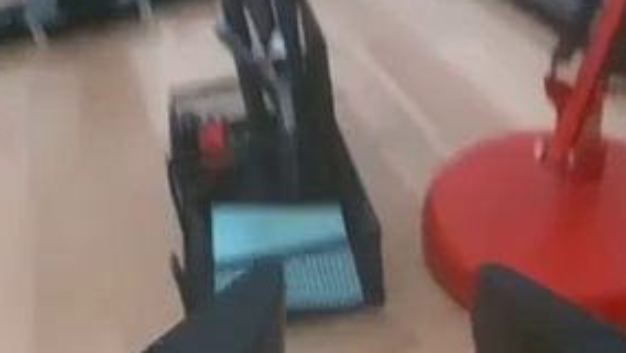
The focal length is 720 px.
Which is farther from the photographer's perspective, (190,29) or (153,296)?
(190,29)

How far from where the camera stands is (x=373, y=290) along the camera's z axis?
0.37 metres

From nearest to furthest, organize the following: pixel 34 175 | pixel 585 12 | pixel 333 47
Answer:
pixel 585 12 → pixel 34 175 → pixel 333 47

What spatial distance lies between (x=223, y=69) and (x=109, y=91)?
99mm

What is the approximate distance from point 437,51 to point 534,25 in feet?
0.30

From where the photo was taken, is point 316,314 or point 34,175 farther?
point 34,175

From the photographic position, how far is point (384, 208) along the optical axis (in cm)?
44.1

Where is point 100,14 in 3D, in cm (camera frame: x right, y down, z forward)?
(-21.3, -16.2, 71.4)

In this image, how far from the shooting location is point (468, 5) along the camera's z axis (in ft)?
2.17

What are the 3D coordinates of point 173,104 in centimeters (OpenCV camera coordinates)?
(-9.9, -5.1, 50.7)

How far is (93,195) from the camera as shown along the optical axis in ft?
1.60

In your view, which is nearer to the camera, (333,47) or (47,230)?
(47,230)

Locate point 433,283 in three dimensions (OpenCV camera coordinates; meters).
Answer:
(0.064, 0.057, 0.386)

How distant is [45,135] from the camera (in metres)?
0.56

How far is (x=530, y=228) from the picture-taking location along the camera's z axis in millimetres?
373

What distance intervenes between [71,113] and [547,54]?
0.39 meters

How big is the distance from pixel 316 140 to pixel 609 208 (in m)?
0.17

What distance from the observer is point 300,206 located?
0.43m

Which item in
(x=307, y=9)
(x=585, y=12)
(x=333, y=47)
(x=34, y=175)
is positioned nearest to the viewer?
(x=585, y=12)

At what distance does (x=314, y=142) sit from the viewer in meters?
0.44

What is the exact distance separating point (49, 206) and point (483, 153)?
0.945 ft

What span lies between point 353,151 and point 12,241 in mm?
233

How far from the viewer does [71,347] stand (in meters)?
0.38
